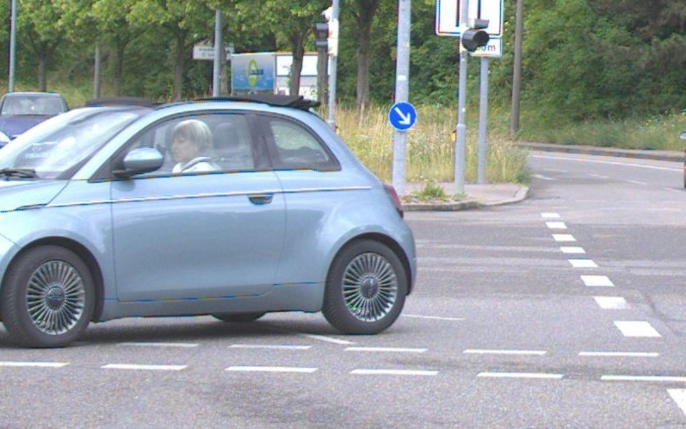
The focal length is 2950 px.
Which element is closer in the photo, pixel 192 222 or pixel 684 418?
pixel 684 418

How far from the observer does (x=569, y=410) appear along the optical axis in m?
14.4

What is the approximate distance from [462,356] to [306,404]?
3239mm

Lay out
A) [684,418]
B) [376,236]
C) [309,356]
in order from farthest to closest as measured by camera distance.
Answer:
[376,236] > [309,356] > [684,418]

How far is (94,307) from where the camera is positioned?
1782 cm

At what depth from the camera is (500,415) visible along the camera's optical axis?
14.2 metres

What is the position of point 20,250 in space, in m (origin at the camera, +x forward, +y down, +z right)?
(17.79, 0.21, -1.92)

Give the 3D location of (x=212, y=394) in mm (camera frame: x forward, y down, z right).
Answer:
(15022, 904, -660)

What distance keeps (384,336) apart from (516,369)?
2277 millimetres

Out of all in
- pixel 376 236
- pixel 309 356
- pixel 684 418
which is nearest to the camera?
pixel 684 418

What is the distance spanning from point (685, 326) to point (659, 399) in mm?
5587

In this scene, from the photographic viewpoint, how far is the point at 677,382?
15999mm

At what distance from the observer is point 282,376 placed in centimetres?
1626

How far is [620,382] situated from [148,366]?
8.85 feet

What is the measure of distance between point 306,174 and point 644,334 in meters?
2.57

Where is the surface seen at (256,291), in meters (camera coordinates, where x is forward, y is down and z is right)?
(18.53, 0.48, -0.54)

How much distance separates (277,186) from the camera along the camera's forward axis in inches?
731

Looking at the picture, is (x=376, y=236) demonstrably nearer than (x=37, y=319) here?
No

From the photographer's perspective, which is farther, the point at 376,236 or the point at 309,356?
the point at 376,236

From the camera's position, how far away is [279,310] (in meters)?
18.6

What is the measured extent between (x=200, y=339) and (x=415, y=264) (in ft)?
4.94

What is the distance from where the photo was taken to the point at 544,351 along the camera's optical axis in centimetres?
1809

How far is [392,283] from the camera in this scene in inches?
750
